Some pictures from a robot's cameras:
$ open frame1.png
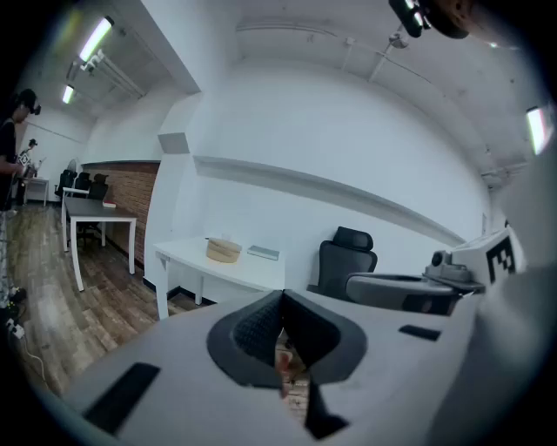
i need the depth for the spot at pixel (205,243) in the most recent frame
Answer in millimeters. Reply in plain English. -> It's about 951 mm away.
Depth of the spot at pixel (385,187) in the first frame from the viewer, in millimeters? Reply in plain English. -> It's roughly 944 mm from the lens.
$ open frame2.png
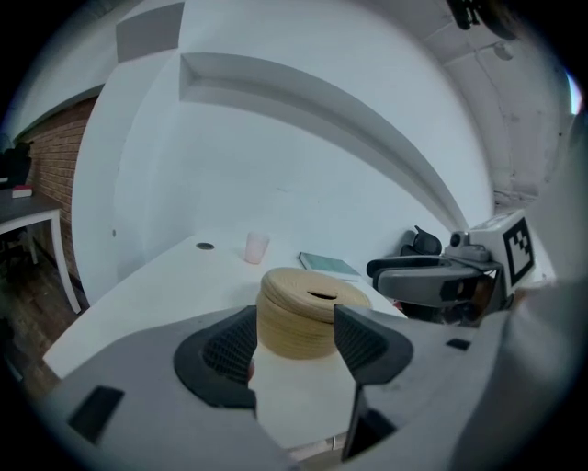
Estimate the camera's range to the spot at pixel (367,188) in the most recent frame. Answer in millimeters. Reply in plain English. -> I'd say 651 mm.
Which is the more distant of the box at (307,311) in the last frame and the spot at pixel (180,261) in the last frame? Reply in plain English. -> The spot at pixel (180,261) in the last frame, by depth.
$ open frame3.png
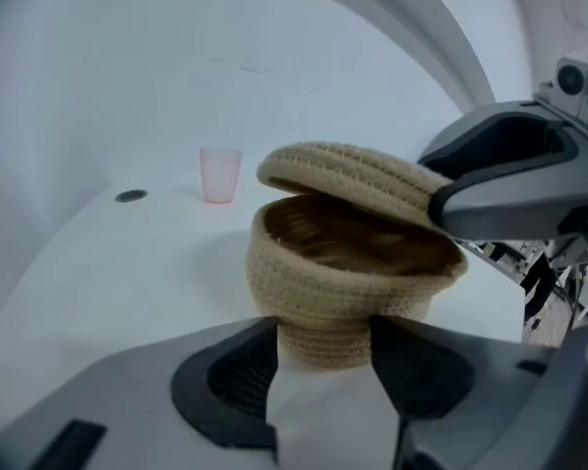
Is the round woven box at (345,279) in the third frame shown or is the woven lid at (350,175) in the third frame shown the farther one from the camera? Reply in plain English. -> Probably the round woven box.
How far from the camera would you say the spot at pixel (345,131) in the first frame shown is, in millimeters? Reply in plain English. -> I'd say 960 mm.
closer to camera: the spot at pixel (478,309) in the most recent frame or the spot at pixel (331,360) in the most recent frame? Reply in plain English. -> It looks like the spot at pixel (331,360) in the most recent frame is nearer.
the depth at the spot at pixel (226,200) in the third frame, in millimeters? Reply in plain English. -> Looks like 342 mm.
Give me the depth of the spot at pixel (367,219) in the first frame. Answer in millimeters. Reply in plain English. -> 1104 mm.
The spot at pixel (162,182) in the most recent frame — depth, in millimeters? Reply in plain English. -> Roughly 392 mm from the viewpoint.
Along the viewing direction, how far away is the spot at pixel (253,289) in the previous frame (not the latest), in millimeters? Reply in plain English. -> It's 334 mm away.
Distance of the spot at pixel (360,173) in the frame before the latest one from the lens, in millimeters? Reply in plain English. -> 625 mm, roughly.
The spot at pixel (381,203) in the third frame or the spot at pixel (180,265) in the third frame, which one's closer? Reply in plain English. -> I'd say the spot at pixel (381,203) in the third frame.
